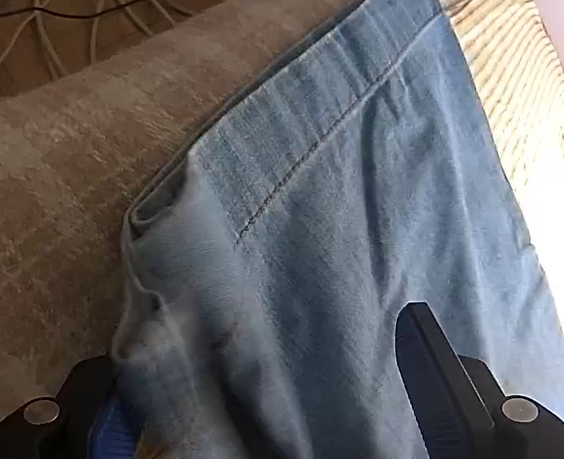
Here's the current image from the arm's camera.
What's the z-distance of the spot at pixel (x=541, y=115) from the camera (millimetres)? 381
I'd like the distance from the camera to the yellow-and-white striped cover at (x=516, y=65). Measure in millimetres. 351
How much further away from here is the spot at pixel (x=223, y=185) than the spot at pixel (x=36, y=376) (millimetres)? 28
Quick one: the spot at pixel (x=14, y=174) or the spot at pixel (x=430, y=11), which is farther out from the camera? spot at pixel (x=430, y=11)
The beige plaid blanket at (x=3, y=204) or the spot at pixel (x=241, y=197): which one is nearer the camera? beige plaid blanket at (x=3, y=204)
